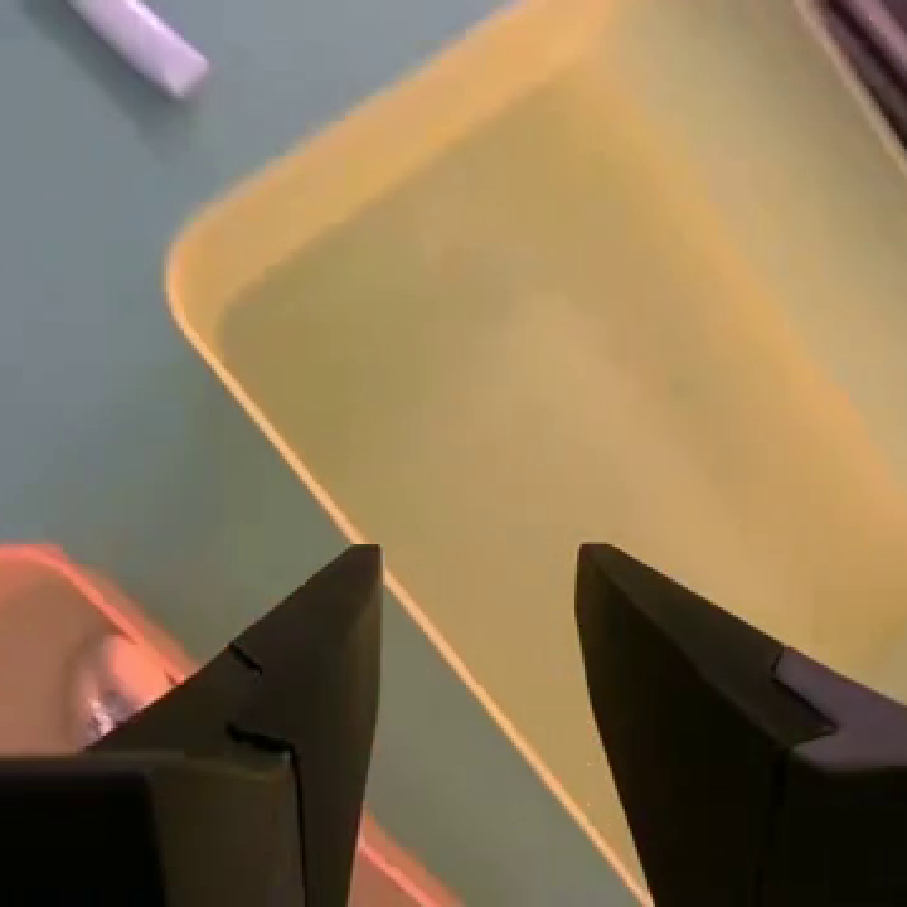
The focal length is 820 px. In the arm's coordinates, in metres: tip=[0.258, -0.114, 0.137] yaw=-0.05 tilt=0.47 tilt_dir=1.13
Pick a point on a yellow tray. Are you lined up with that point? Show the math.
Yellow tray: at (590, 311)
Spot straight below the gripper: (369, 548)
Offset right in the picture ≈ 0.073 m
Offset up in the picture ≈ 0.077 m
Picture right, in the arm's axes = (cos(yaw), sin(yaw)) = (cos(-0.05), sin(-0.05)) = (0.999, -0.050)
Picture up, in the arm's axes = (-sin(yaw), cos(yaw)) = (0.050, 0.999)
Move = offset right · picture right + offset up · picture up = 0.073 · (0.999, -0.050) + 0.077 · (0.050, 0.999) = (0.077, 0.073) m
Goal = tip + move = (0.258, -0.114) + (0.077, 0.073) = (0.335, -0.041) m
Distance to move = √(0.077² + 0.073²) = 0.106 m
Lined up (within 0.02 m)? 0.106 ≥ 0.02, so no
